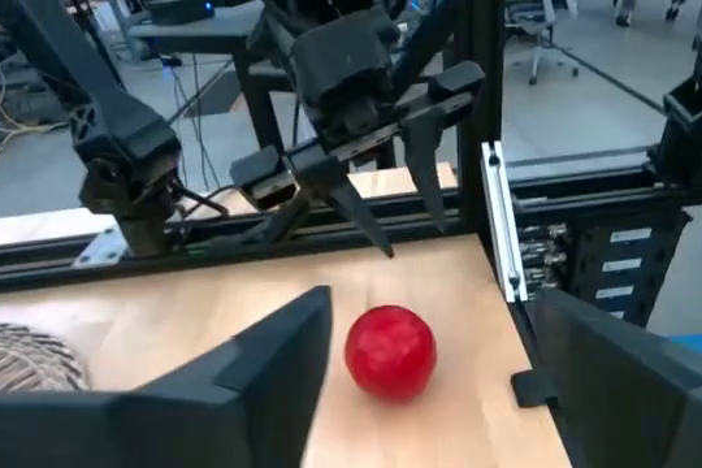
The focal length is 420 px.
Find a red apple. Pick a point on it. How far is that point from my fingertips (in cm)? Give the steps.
Where the fingertips would meet: pixel (433, 311), depth ≈ 11.0 cm
Red apple: pixel (389, 343), depth ≈ 28.3 cm
Ahead = object depth - fingertip depth = 28.3 - 11.0 = 17.3 cm
Right of the fingertips ≈ -1.4 cm
Down from the fingertips ≈ 5.2 cm
Distance = √(ahead² + right² + down²) = √(17.3² + (-1.4)² + 5.2²) = 18.1 cm
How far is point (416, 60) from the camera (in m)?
0.355
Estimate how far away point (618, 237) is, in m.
0.458
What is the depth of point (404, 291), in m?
0.397
